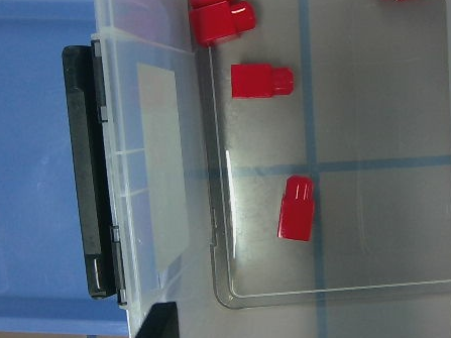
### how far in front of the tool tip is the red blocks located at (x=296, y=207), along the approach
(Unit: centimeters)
Around 27.5 centimeters

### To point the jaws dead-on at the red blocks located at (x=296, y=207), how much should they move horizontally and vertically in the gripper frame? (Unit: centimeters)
Left by 0.2 centimeters, then down by 3.5 centimeters

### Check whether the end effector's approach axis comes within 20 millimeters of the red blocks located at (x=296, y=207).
No

